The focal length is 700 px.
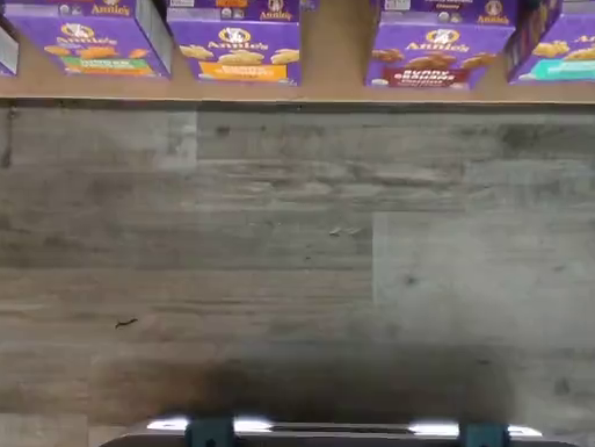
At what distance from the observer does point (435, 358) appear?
0.95 meters

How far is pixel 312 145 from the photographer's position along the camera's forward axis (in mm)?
989

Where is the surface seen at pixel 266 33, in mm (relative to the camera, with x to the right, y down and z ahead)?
(-33, -202, 755)

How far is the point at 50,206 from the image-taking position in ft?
3.23

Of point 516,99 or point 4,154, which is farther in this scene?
point 4,154

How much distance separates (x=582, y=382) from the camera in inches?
37.31

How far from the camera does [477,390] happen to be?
94.7 cm

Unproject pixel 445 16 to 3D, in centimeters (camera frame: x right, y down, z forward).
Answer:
(15.1, -21.0, 72.8)

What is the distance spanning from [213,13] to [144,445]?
43.3 cm

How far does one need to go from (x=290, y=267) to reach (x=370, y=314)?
5.03 inches

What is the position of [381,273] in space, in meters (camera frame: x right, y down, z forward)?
(0.116, 0.069, 0.966)

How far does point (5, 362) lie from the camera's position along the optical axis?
96.1 cm

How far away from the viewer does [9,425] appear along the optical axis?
952 millimetres

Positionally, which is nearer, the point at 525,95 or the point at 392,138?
the point at 525,95

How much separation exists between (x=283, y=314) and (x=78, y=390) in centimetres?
30.2

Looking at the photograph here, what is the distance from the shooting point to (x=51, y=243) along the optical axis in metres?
0.98

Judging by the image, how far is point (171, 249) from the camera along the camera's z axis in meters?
0.97

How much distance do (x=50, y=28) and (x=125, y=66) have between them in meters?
0.13

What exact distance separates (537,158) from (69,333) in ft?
2.27

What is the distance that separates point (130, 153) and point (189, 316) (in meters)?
0.24
